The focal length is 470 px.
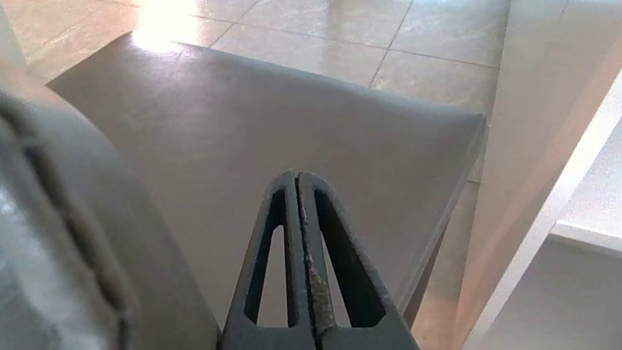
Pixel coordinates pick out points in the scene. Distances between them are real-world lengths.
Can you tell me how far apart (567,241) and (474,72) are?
1119mm

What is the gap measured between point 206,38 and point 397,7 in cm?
73.5

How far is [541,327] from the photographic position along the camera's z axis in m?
0.625

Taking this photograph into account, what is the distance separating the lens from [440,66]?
1.564 m

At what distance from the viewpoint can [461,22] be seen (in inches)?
69.84

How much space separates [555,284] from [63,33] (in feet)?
5.730

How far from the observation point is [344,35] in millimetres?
1693

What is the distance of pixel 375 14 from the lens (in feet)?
5.950

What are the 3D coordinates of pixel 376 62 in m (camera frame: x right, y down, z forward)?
(0.206, -0.361, 1.571)

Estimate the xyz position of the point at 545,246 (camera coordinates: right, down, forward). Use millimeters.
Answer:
(251, 79, 528)

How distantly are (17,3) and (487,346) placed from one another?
2082mm

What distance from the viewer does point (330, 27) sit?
1727 millimetres

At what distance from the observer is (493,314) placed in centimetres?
61.5

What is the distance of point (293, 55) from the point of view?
1.591 meters

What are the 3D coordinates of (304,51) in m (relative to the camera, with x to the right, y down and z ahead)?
(-0.027, -0.410, 1.607)

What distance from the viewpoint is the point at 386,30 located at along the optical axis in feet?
5.655
